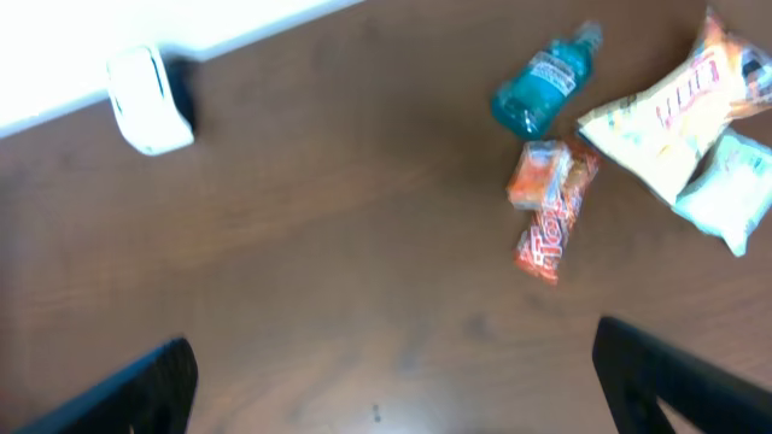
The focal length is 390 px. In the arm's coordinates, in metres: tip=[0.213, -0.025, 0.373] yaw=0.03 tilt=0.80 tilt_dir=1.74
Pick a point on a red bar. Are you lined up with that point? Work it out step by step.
Red bar: at (545, 242)
Going straight down, the gripper lands at: (432, 364)
Offset right in the picture ≈ 0.137 m
Offset up in the picture ≈ 0.133 m
Picture right, in the arm's axes = (cos(yaw), sin(yaw)) = (cos(0.03), sin(0.03)) = (1.000, 0.030)
Picture up, in the arm's axes = (-sin(yaw), cos(yaw)) = (-0.030, 1.000)
Move = offset right · picture right + offset up · picture up = 0.137 · (1.000, 0.030) + 0.133 · (-0.030, 1.000) = (0.133, 0.137) m
Goal = tip + move = (0.213, -0.025) + (0.133, 0.137) = (0.346, 0.112) m
Length of the move = √(0.133² + 0.137²) = 0.191 m
Lined up (within 0.02 m)? 0.191 ≥ 0.02, so no
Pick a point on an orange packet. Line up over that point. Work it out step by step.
Orange packet: at (539, 175)
Going straight down, the gripper lands at: (432, 364)
Offset right in the picture ≈ 0.136 m
Offset up in the picture ≈ 0.210 m
Picture right, in the arm's axes = (cos(yaw), sin(yaw)) = (cos(0.03), sin(0.03)) = (1.000, 0.030)
Picture up, in the arm's axes = (-sin(yaw), cos(yaw)) = (-0.030, 1.000)
Move = offset right · picture right + offset up · picture up = 0.136 · (1.000, 0.030) + 0.210 · (-0.030, 1.000) = (0.130, 0.214) m
Goal = tip + move = (0.213, -0.025) + (0.130, 0.214) = (0.343, 0.189) m
Length of the move = √(0.130² + 0.214²) = 0.250 m
Lined up already (within 0.02 m)? 0.250 ≥ 0.02, so no
